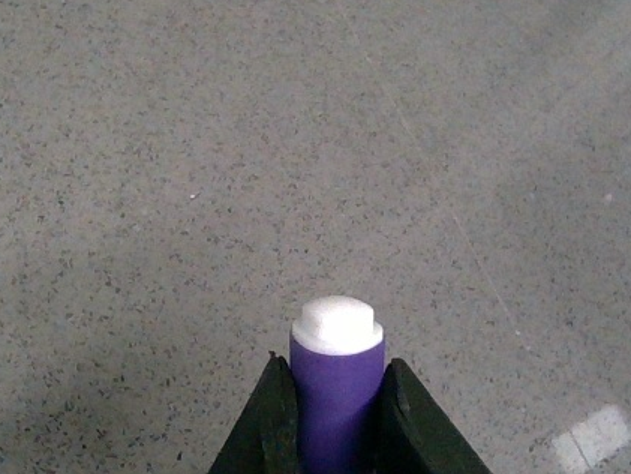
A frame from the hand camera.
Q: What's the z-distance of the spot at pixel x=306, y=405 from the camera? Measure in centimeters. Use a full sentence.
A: Relative to the camera, the spot at pixel x=306, y=405 sits at a depth of 8.5 centimeters.
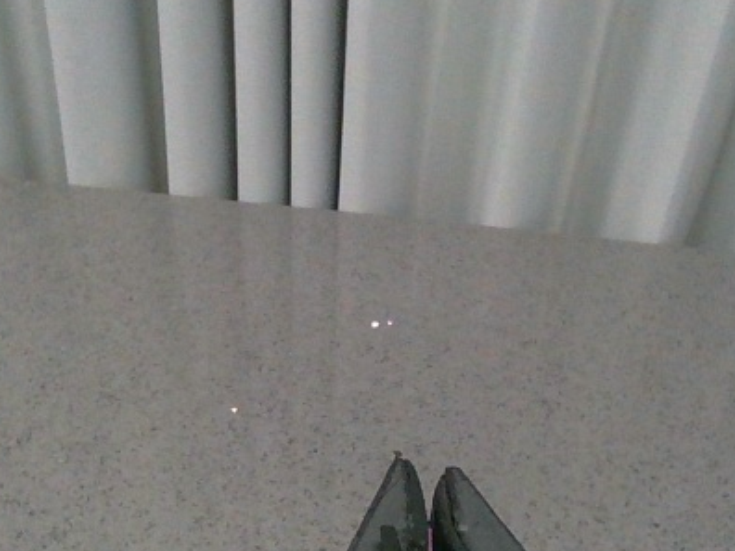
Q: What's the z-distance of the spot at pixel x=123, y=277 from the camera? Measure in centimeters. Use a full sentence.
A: Relative to the camera, the spot at pixel x=123, y=277 sits at a depth of 59.3 centimeters.
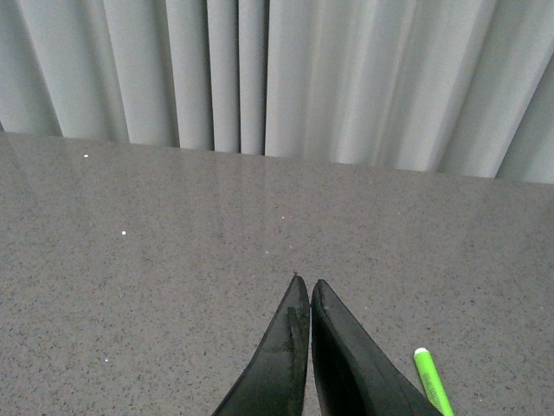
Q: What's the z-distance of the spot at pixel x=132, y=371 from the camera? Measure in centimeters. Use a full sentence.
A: Relative to the camera, the spot at pixel x=132, y=371 sits at a depth of 30.2 centimeters.
